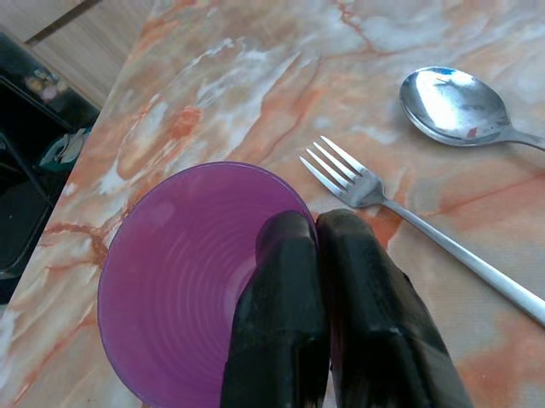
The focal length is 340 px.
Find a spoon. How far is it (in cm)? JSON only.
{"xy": [453, 106], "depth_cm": 17.5}
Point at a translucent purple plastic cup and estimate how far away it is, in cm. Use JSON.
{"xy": [180, 263], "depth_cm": 13.8}
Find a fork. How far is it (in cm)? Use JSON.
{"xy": [358, 187], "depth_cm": 19.7}
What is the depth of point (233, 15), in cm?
39.7
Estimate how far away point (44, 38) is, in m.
1.01
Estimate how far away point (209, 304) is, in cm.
14.2
